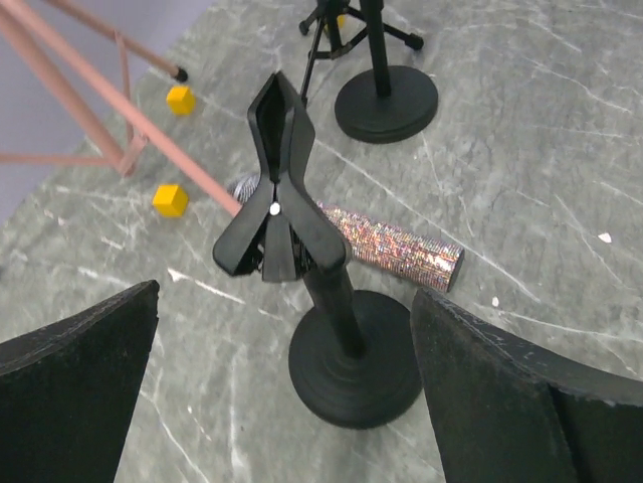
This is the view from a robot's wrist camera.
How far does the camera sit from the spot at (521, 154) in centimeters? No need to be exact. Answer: The spot at (521, 154) sits about 43 centimetres away.
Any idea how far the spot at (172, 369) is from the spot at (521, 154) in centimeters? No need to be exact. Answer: They're about 38 centimetres apart.
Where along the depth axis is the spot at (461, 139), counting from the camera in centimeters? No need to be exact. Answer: Roughly 45 centimetres from the viewpoint.
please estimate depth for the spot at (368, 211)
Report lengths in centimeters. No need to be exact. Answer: Roughly 43 centimetres.
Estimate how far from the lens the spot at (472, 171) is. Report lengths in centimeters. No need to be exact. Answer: The camera is 43 centimetres from the spot at (472, 171).
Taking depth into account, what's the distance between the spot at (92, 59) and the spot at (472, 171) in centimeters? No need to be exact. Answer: The distance is about 53 centimetres.
